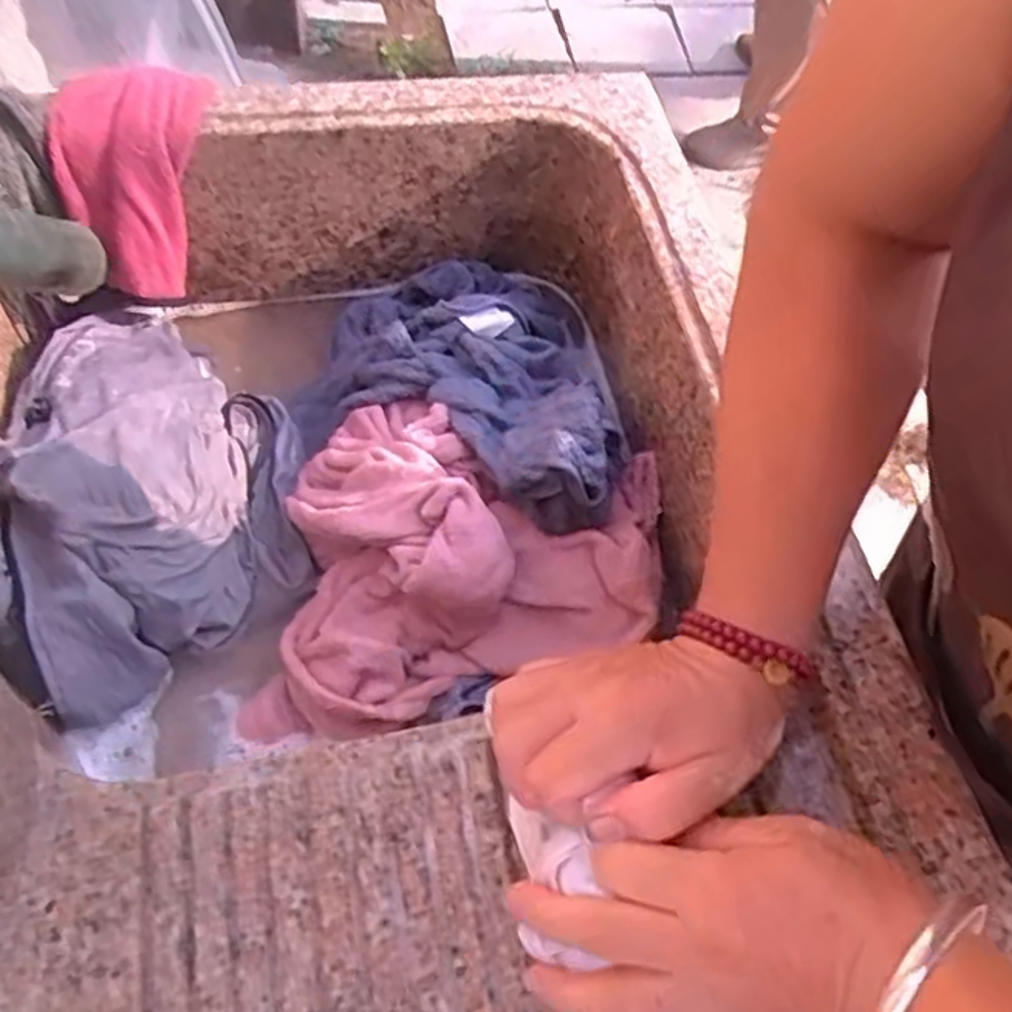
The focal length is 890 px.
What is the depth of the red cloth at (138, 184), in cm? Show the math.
Opposite edges: (129, 66), (131, 296)
Real span ~ 16.7 cm
Apparent span = sqrt((131 - 129)**2 + (296 - 66)**2) = 230 px
Depth = focal length * real span / apparent span = 890 * 16.7 / 230 = 64.6 cm
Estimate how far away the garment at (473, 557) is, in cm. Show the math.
Opposite edges: (287, 512), (660, 512)
Real span ~ 24.8 cm
Apparent span = 660 - 287 = 373 px
Depth = focal length * real span / apparent span = 890 * 24.8 / 373 = 59.2 cm
